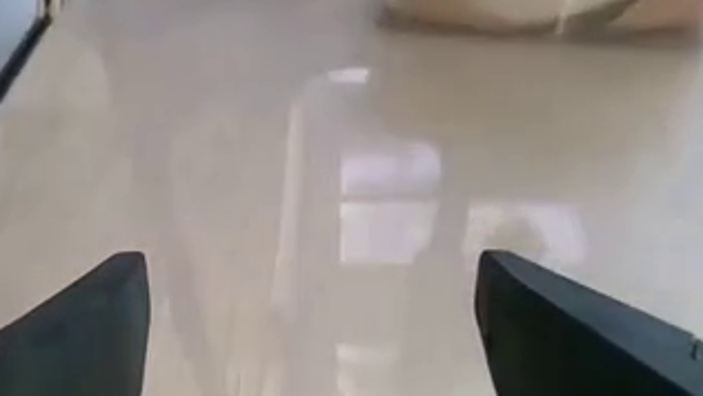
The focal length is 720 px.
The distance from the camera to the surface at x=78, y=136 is 44 centimeters.
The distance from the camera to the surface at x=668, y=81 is 47 centimeters.
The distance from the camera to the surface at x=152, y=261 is 36 centimeters.
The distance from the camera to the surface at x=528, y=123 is 44 centimeters.
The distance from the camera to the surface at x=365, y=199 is 40 centimeters.
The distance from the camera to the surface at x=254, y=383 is 32 centimeters.
